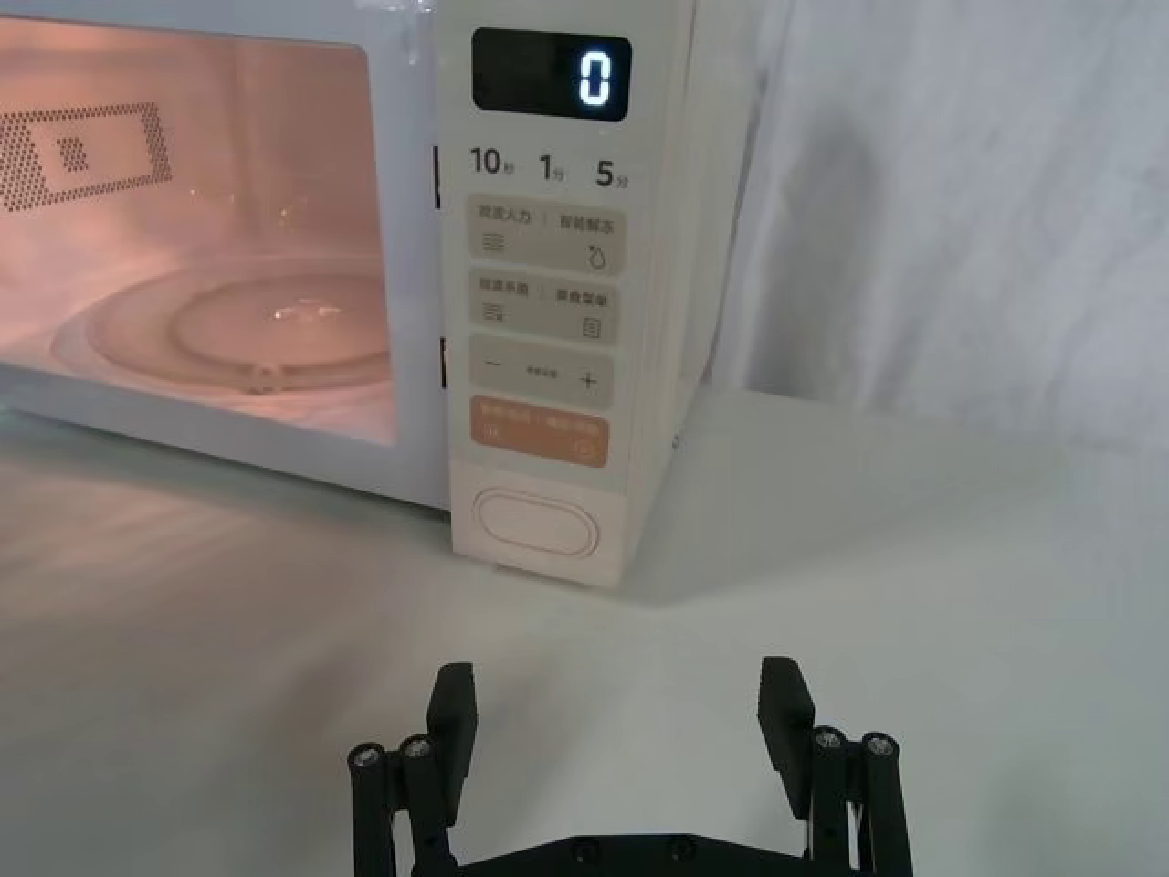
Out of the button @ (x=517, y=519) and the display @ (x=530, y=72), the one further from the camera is the button.
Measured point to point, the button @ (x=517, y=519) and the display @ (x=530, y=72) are 17.8 centimetres apart.
